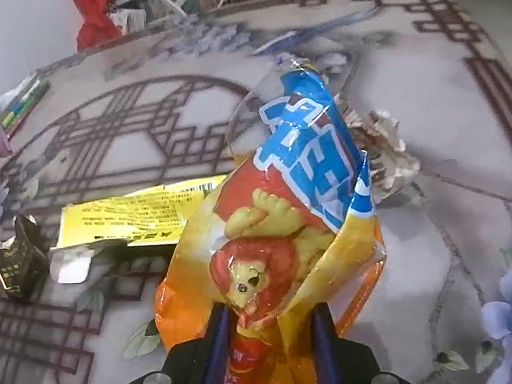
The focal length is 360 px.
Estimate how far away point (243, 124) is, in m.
0.319
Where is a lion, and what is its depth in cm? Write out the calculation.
Location: (286, 235)
Opposite edges: (227, 300), (296, 208)
Size in the image = √((296 − 227)² + (300 − 208)²) = 115 px
True size ≈ 3.6 cm
Depth = focal length × true size / size in the image = 360 × 3.6 / 115 = 11.3 cm
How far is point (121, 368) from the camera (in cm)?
20.3
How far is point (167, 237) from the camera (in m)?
0.207
